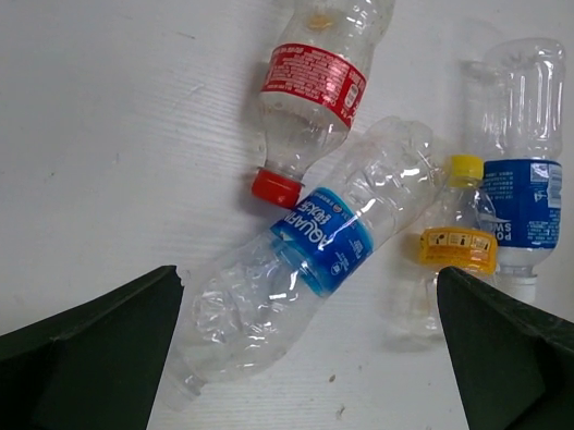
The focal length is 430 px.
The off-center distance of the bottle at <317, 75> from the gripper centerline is 0.002 metres right.
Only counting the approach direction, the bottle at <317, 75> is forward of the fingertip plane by 0.141 metres.
